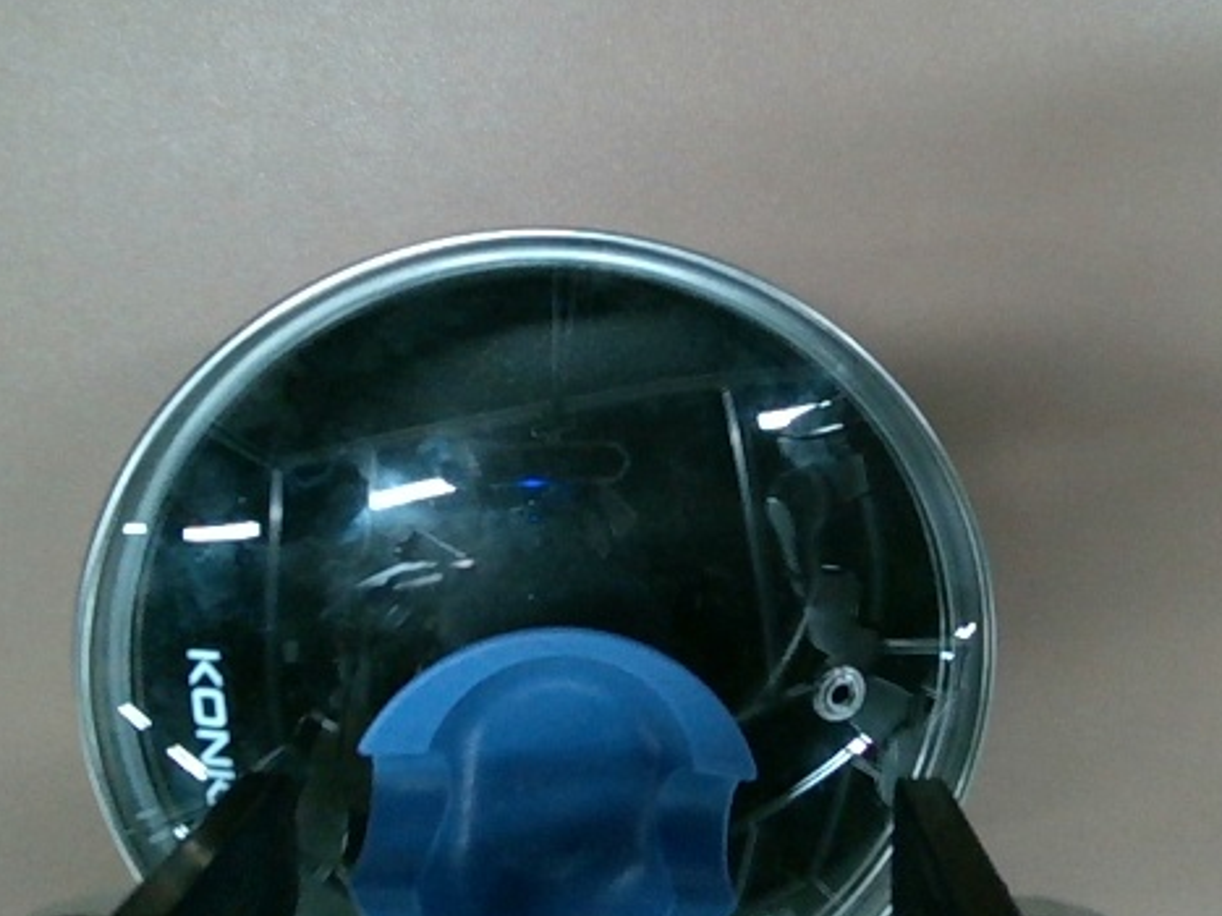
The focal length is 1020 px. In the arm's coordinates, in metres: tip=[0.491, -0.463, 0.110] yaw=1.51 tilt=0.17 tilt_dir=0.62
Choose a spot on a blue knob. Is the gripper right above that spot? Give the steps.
Blue knob: pixel (556, 817)
Going straight down, the gripper lands at: (598, 797)
Offset right in the image ≈ -0.007 m
Offset up in the image ≈ 0.006 m
Image right, in the arm's axes = (cos(yaw), sin(yaw)) = (cos(1.51), sin(1.51)) = (0.061, 0.998)
Image up, in the arm's axes = (-sin(yaw), cos(yaw)) = (-0.998, 0.061)
Move = offset right · image right + offset up · image up = -0.007 · (0.061, 0.998) + 0.006 · (-0.998, 0.061) = (-0.006, -0.007) m
Target = tip + move = (0.491, -0.463) + (-0.006, -0.007) = (0.485, -0.470) m
Distance to move = √((-0.006)² + (-0.007)²) = 0.009 m
Lined up (within 0.02 m)? 0.009 < 0.02, so yes
